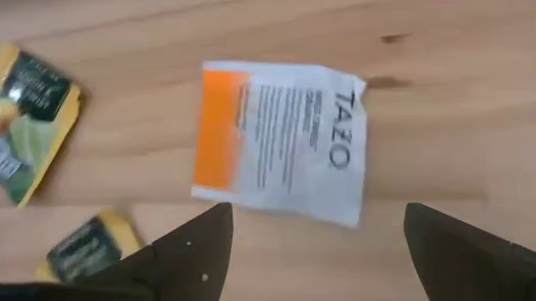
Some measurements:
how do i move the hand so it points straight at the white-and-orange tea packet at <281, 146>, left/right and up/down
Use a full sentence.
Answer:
The lateral and vertical move bringing the gripper in line with the white-and-orange tea packet at <281, 146> is 1.5cm to the left and 0.8cm up.
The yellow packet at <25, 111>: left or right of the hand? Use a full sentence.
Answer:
Aligning the TCP with the yellow packet at <25, 111> requires a shift to the left.
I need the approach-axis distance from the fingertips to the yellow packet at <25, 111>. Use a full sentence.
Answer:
Measured along the approach axis, the fingertips are short of the yellow packet at <25, 111> by 8.5cm.
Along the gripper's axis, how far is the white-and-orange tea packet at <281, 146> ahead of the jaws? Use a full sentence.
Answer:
Only counting the approach direction, the white-and-orange tea packet at <281, 146> is forward of the fingertip plane by 4.9cm.
